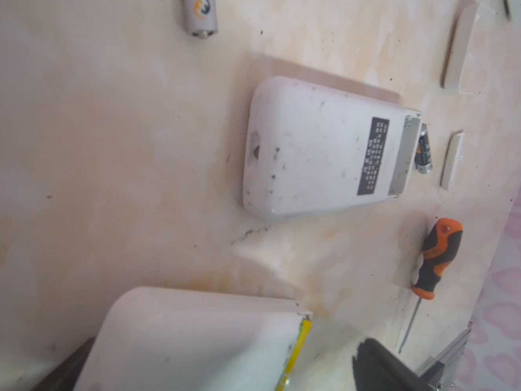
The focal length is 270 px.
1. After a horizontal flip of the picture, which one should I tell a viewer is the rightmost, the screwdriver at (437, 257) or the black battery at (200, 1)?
the black battery
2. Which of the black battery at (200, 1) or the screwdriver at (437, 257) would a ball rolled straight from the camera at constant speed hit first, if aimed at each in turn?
the black battery
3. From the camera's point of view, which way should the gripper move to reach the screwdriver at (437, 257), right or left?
right
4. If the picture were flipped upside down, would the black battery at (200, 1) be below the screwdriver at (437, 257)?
yes
